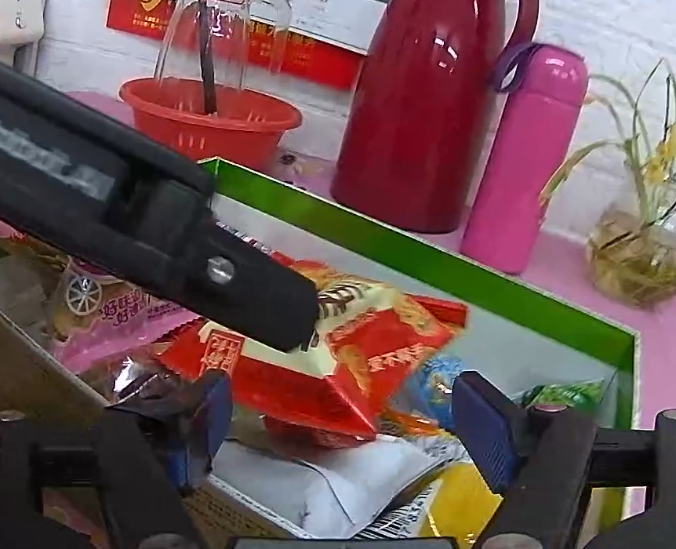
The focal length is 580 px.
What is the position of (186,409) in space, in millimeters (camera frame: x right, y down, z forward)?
(-27, 24, 100)

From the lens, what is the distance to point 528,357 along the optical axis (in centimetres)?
30.6

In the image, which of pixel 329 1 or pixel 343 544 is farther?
pixel 329 1

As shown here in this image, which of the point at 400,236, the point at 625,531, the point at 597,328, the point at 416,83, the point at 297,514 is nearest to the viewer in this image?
the point at 625,531

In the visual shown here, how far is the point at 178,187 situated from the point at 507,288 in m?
0.248

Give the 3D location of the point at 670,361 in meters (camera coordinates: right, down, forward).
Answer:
(0.267, 0.074, 0.414)

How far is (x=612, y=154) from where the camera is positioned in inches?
22.59

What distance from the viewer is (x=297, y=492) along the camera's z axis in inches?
6.46

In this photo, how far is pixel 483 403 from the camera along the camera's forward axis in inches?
4.53

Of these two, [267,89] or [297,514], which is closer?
[297,514]

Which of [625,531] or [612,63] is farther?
[612,63]

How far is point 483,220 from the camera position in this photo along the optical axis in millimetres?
492

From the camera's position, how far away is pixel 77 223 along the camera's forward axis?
80 mm

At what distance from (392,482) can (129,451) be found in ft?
0.387

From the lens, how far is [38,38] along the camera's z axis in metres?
0.706

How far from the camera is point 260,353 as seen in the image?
0.590 ft

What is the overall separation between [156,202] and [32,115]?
23 mm

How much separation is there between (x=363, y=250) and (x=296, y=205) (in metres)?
0.050

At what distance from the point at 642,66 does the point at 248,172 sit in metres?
0.443

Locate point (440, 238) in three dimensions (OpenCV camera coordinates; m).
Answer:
(0.096, -0.033, 0.543)

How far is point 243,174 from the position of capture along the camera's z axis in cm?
36.2

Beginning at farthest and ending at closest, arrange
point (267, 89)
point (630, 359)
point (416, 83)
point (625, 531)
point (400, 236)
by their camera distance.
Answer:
point (267, 89), point (416, 83), point (400, 236), point (630, 359), point (625, 531)

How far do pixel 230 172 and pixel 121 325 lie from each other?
0.519 ft
